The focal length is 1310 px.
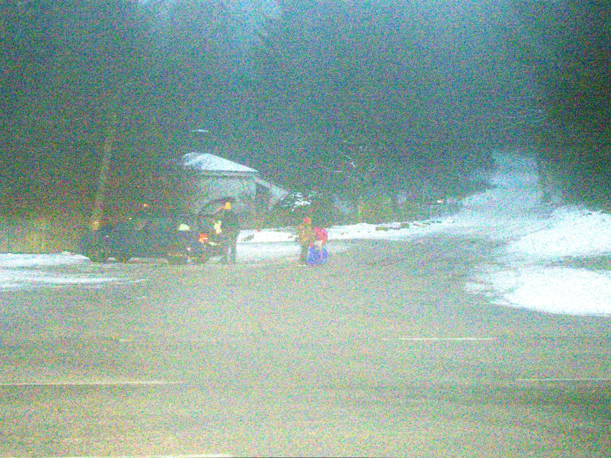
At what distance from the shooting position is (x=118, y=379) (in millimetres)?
11228

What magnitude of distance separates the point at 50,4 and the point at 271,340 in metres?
22.3

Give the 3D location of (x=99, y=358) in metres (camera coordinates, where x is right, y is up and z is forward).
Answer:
(-2.04, -1.28, 12.96)

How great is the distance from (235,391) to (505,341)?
5351 mm

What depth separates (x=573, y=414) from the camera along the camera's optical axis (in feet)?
31.9

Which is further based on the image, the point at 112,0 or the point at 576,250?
the point at 576,250

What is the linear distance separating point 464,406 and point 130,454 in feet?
10.1

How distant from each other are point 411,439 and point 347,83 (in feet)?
196

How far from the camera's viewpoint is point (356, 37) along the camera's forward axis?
66493mm

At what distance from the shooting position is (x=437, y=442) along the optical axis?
28.1 feet

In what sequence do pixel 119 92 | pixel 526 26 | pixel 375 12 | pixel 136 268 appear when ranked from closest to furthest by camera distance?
1. pixel 136 268
2. pixel 526 26
3. pixel 119 92
4. pixel 375 12

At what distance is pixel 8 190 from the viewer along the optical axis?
120 feet

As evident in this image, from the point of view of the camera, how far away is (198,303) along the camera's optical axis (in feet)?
69.8

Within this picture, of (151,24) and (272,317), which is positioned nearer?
(272,317)

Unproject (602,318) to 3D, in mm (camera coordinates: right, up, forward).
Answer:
(4361, -1310, 19289)

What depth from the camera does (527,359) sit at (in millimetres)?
12902

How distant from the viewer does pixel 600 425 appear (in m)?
9.24

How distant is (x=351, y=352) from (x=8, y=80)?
2603cm

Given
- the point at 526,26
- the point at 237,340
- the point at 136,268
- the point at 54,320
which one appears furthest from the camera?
the point at 526,26

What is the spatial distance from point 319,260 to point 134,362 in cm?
2316

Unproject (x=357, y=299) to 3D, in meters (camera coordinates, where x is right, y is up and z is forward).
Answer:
(0.91, -1.21, 22.75)

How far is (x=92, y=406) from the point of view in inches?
388

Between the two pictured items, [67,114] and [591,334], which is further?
[67,114]
